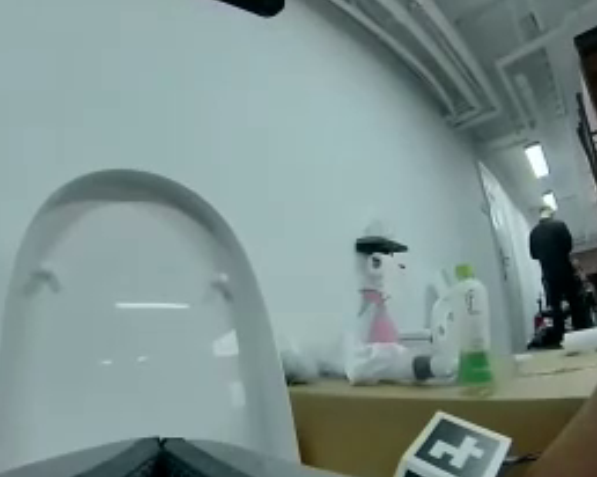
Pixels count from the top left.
Point (x=225, y=193) or point (x=144, y=406): which one is farther away from the camera?
Answer: Point (x=225, y=193)
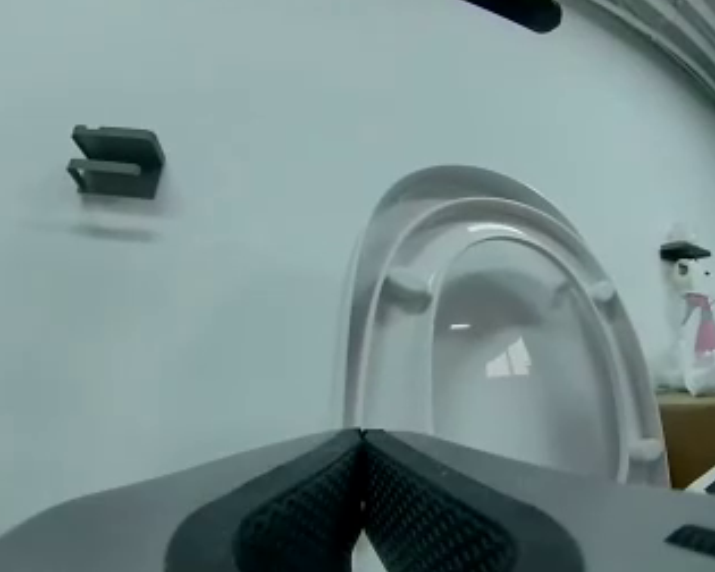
Point (x=85, y=57) or point (x=607, y=41): which one is farther away from the camera?
Answer: Point (x=607, y=41)
